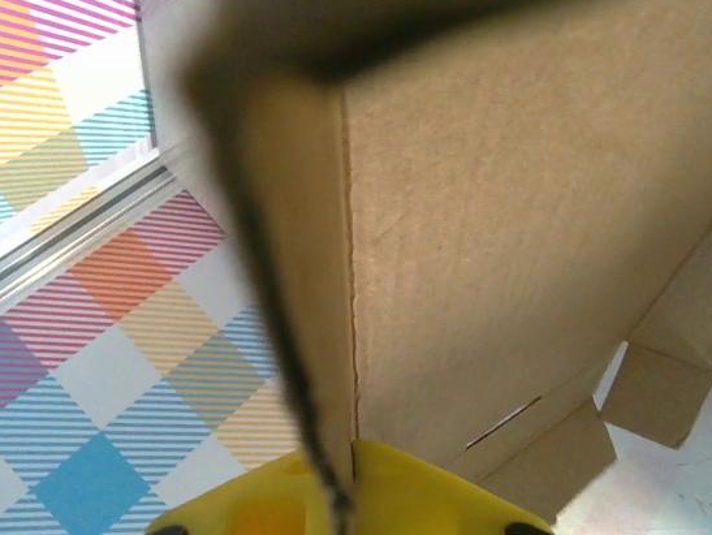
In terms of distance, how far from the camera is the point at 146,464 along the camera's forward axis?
56.3cm

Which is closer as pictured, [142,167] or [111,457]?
[111,457]

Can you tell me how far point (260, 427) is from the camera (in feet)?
2.00

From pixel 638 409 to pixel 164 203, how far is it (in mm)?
585

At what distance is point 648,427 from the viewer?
0.23m

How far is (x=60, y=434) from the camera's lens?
1.790 ft

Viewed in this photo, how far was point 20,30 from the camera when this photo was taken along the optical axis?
346 mm

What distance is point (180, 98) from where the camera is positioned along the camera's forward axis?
0.45 meters

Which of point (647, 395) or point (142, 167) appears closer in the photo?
point (647, 395)

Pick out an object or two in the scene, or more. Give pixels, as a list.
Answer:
- cardboard (512,198)

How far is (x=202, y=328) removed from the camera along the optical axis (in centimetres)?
62.5

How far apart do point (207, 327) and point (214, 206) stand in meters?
0.15

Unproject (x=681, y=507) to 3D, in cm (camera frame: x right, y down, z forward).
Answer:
(19.7, 14.5, 31.3)

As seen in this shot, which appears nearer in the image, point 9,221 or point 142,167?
point 9,221

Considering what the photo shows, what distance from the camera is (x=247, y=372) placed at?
0.62 m

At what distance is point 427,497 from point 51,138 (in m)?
0.51

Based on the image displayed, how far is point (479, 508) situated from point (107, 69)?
48.9 centimetres

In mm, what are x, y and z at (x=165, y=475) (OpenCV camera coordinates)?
(-216, 236, 565)
